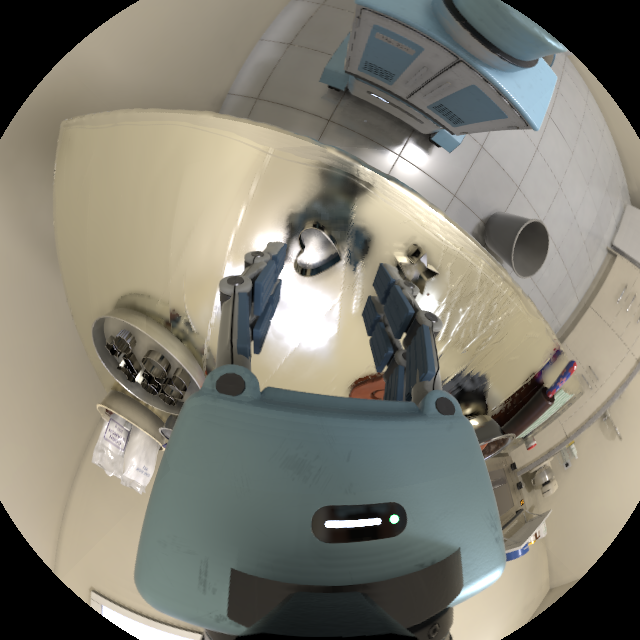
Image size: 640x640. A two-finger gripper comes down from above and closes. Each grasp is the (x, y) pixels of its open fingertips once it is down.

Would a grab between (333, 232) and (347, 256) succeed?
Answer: No

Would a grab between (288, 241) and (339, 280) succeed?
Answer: No

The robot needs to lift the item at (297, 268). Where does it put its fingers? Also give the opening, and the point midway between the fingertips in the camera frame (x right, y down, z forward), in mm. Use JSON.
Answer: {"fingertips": [[283, 273], [356, 257]], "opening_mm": 66, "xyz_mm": [-1, -47, 187]}

